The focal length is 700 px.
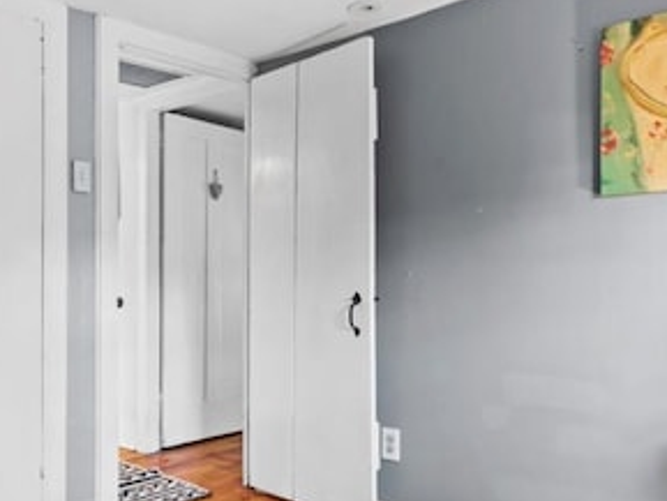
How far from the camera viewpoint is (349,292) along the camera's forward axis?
9.85 ft

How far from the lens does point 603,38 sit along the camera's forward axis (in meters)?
2.53

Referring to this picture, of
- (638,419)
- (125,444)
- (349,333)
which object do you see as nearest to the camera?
(638,419)

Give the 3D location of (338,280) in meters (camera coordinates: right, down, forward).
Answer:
(0.01, 0.13, 3.06)

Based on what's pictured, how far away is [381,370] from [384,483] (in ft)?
1.60

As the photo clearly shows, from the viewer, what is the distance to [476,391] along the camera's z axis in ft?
9.10

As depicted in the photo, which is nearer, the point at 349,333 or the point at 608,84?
the point at 608,84

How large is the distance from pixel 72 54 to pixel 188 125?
177 centimetres

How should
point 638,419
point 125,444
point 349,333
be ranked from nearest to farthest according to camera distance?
1. point 638,419
2. point 349,333
3. point 125,444

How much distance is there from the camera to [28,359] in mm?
2533

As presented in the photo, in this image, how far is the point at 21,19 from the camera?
101 inches

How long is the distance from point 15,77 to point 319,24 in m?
1.30

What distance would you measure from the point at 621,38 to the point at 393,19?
96cm

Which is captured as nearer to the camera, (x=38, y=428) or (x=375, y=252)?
(x=38, y=428)

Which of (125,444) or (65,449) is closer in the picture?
(65,449)

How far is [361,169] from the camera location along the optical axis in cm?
298

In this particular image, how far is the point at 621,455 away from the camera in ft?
7.99

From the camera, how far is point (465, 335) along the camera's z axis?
9.23 ft

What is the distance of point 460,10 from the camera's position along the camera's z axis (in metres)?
2.90

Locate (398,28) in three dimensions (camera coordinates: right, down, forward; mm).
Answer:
(251, -924, 3096)

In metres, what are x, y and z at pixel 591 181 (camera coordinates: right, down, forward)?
(0.85, -0.23, 2.54)

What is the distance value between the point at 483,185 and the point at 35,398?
190 cm

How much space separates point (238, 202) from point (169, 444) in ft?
5.59
